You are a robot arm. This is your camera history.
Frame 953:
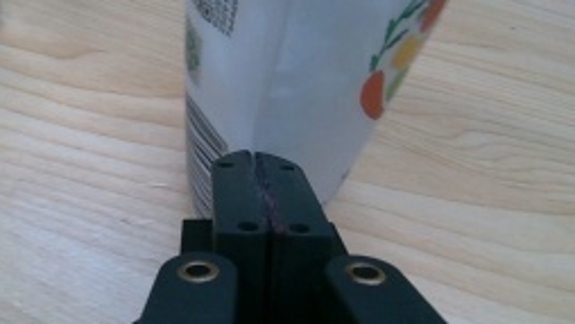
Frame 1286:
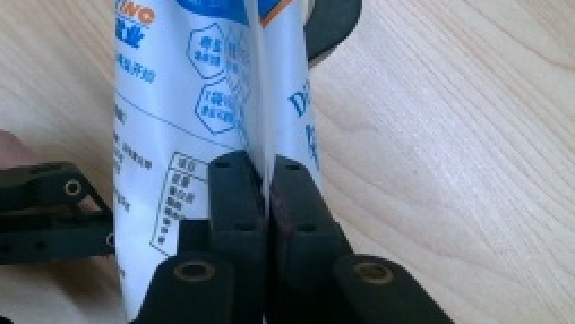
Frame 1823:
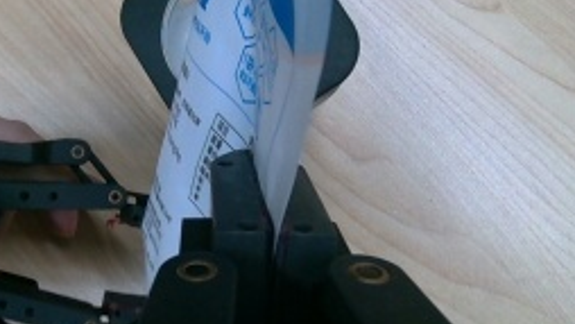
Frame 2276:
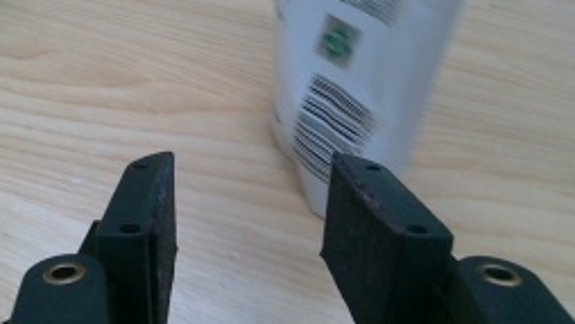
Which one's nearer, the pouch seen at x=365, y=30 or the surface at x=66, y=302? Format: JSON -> {"value": "surface at x=66, y=302"}
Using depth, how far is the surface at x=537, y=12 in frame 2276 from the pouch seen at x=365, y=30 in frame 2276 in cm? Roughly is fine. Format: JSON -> {"value_cm": 23}
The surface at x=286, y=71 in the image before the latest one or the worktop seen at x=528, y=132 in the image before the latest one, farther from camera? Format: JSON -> {"value": "worktop seen at x=528, y=132 in the image before the latest one"}
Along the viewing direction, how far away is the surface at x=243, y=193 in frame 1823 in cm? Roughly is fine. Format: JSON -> {"value_cm": 9}
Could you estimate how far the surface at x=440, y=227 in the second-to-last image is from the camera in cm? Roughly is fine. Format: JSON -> {"value_cm": 27}
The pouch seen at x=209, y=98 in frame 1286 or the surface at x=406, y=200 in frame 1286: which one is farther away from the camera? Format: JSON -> {"value": "surface at x=406, y=200 in frame 1286"}
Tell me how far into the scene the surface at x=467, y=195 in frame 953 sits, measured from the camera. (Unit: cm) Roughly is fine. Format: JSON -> {"value_cm": 18}
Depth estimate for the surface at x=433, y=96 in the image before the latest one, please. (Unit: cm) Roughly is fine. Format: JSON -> {"value_cm": 27}
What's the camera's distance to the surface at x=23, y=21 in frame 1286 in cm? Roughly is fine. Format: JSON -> {"value_cm": 23}
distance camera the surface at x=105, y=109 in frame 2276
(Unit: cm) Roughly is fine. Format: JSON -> {"value_cm": 20}
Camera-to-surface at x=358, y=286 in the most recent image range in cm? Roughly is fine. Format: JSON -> {"value_cm": 9}
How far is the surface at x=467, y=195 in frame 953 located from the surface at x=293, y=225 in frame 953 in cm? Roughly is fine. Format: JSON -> {"value_cm": 12}
